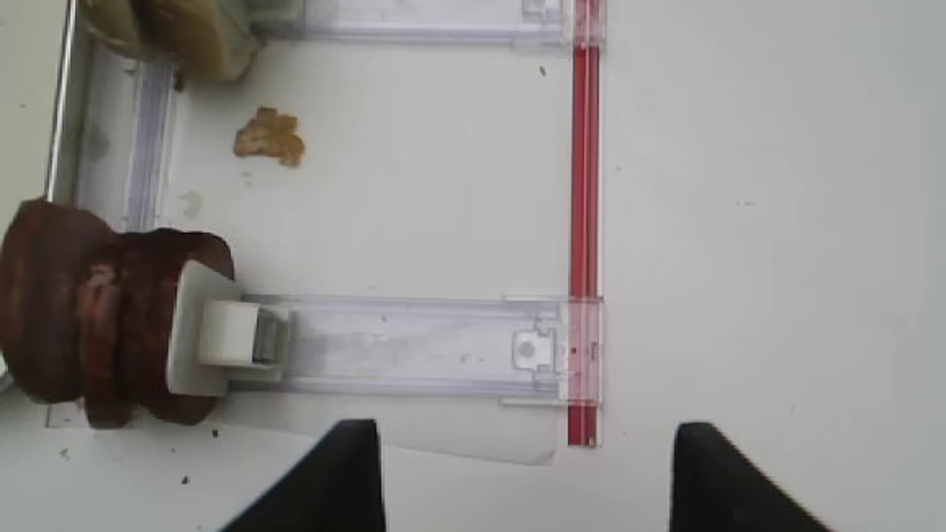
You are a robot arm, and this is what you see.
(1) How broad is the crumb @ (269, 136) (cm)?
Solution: 2.4
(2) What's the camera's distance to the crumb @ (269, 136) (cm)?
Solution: 30.2
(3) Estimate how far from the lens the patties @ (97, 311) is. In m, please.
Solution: 0.232
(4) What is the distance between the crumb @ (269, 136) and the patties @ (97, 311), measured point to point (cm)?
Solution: 9.7
